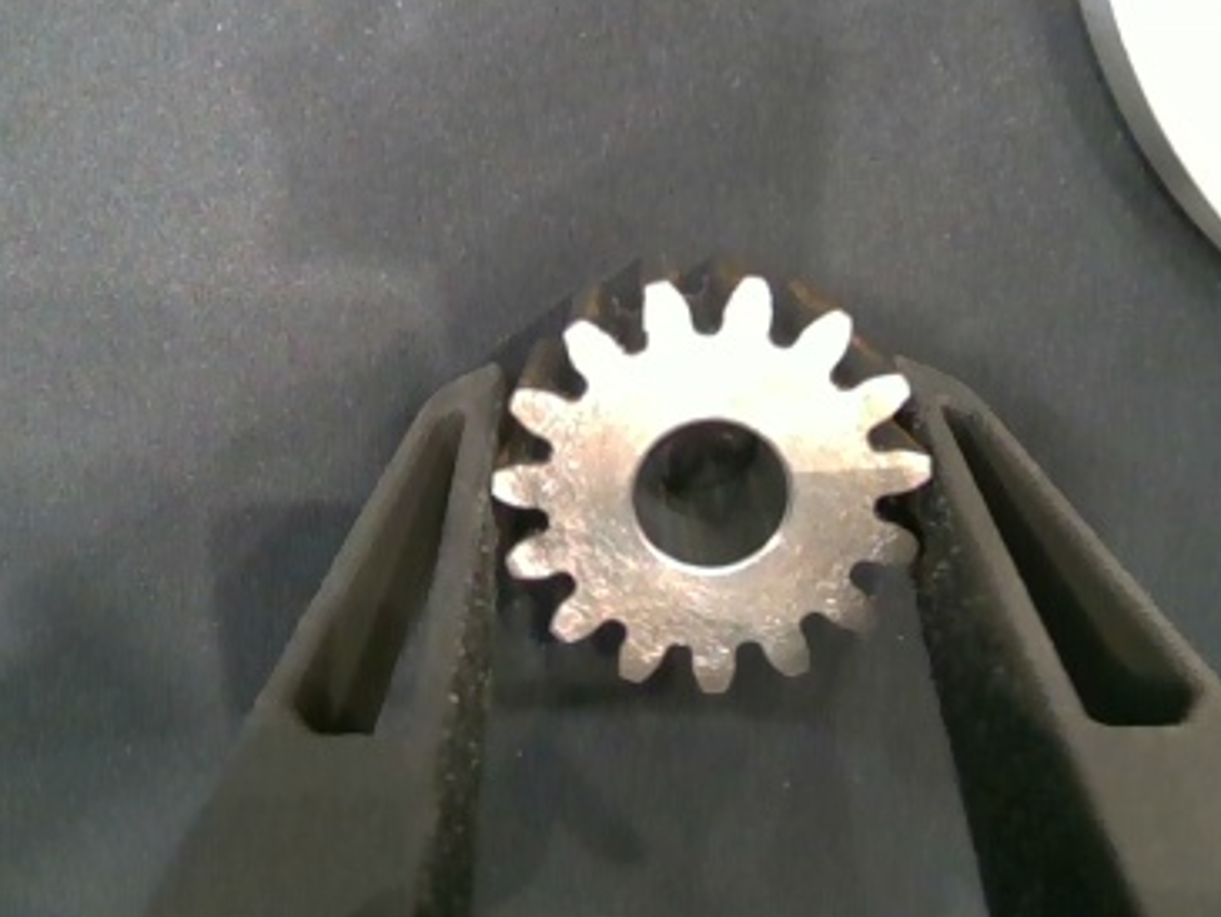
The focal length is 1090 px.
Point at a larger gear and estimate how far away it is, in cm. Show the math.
Location: (714, 403)
Edge pixels: (680, 644), (747, 279)
Size in the image = √((747 − 680)² + (644 − 279)²) = 371 px
Physical size ≈ 3.6 cm
Depth = focal length × physical size / size in the image = 1090 × 3.6 / 371 = 10.6 cm
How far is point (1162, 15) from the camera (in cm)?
10.6
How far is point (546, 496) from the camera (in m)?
0.102
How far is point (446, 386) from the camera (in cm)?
12.1
